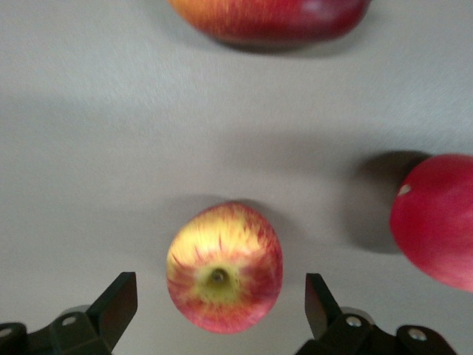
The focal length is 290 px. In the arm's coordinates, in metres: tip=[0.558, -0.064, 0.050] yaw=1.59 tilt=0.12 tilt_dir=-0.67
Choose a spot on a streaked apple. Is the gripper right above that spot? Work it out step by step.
Streaked apple: pixel (224, 268)
Where the gripper would land: (220, 289)
Offset right in the image: about 0.002 m
Offset up in the image: about 0.014 m
Image right, in the arm's axes = (cos(yaw), sin(yaw)) = (cos(1.59), sin(1.59)) = (-0.019, 1.000)
Image up, in the arm's axes = (-sin(yaw), cos(yaw)) = (-1.000, -0.019)
Move = offset right * image right + offset up * image up = 0.002 * (-0.019, 1.000) + 0.014 * (-1.000, -0.019) = (-0.014, 0.002) m
Target = tip + move = (0.558, -0.064) + (-0.014, 0.002) = (0.544, -0.062) m
Distance to move = sqrt((-0.014)^2 + 0.002^2) = 0.014 m
Lined up (within 0.02 m)? 0.014 < 0.02, so yes
